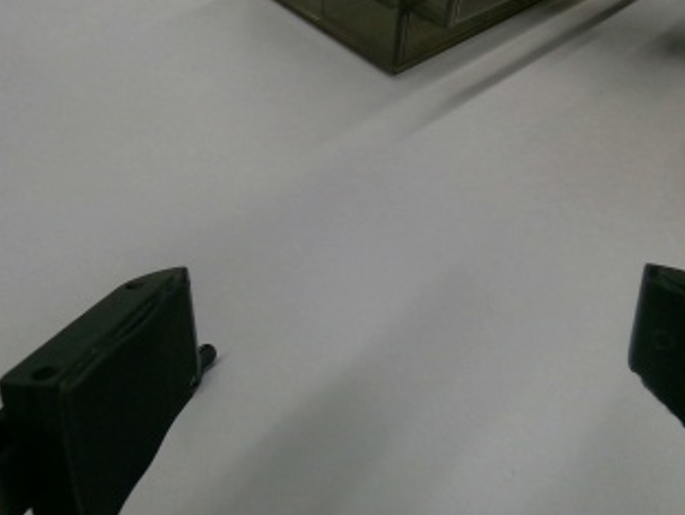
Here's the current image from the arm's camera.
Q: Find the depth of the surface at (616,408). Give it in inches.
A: ~5.9 inches
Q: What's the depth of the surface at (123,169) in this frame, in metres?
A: ~0.210 metres
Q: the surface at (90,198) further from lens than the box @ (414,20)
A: No
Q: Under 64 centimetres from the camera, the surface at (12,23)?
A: Yes
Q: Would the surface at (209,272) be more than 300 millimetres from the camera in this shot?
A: No
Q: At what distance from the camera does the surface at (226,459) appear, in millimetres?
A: ~141 millimetres
